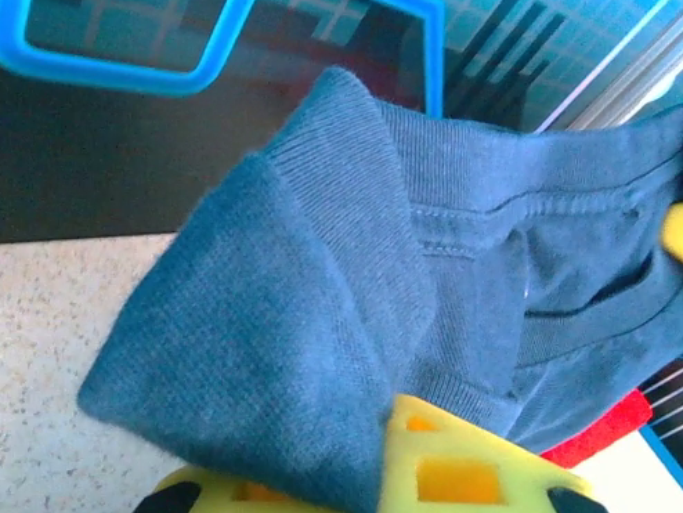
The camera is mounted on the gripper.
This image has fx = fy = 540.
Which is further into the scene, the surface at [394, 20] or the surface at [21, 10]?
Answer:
surface at [394, 20]
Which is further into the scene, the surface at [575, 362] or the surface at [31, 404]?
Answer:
surface at [31, 404]
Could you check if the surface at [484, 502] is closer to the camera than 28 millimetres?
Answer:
No
